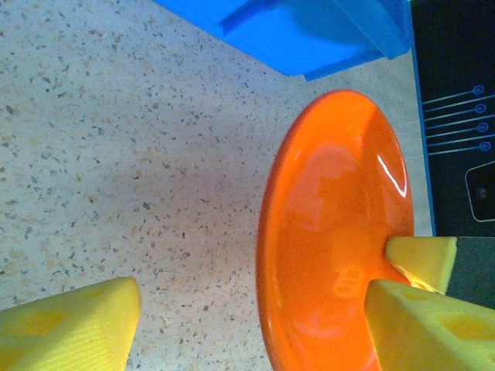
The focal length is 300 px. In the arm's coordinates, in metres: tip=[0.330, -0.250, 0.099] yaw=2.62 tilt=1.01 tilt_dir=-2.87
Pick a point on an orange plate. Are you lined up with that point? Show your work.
Orange plate: pixel (337, 195)
Going straight down, the gripper lands at: (125, 272)
Offset right in the image ~ 0.081 m
Offset up in the image ~ 0.041 m
Image right, in the arm's axes = (cos(yaw), sin(yaw)) = (cos(2.62), sin(2.62)) = (-0.867, 0.498)
Image up, in the arm's axes = (-sin(yaw), cos(yaw)) = (-0.498, -0.867)
Move = offset right * image right + offset up * image up = 0.081 * (-0.867, 0.498) + 0.041 * (-0.498, -0.867) = (-0.091, 0.005) m
Goal = tip + move = (0.330, -0.250) + (-0.091, 0.005) = (0.239, -0.245) m
Length of the move = sqrt((-0.091)**2 + 0.005**2) = 0.091 m
Lined up (within 0.02 m)? 0.091 >= 0.02, so no
